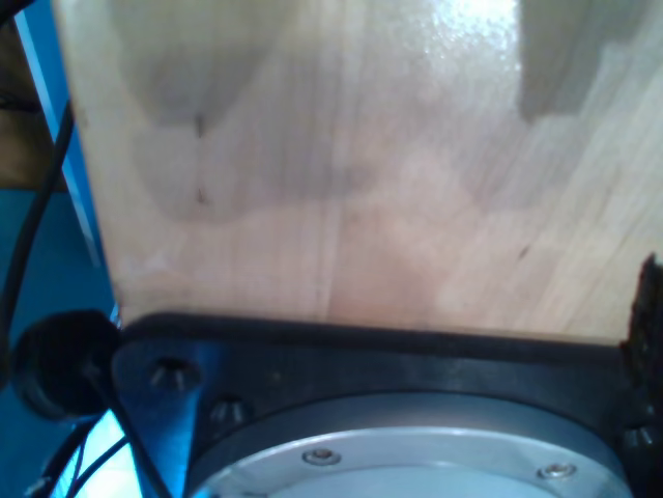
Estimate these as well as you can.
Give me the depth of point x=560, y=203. It's 11 cm away.
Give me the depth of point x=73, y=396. It's 13 cm away.
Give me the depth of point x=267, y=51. It's 9 cm away.
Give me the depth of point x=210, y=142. It's 10 cm away.
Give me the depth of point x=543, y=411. It's 14 cm away.
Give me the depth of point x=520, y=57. It's 9 cm away.
